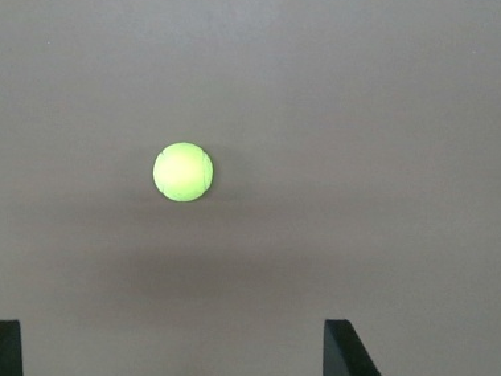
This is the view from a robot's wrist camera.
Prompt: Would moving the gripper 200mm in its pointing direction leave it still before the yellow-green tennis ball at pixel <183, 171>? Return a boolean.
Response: true

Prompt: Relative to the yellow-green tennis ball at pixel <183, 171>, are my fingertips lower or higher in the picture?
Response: lower

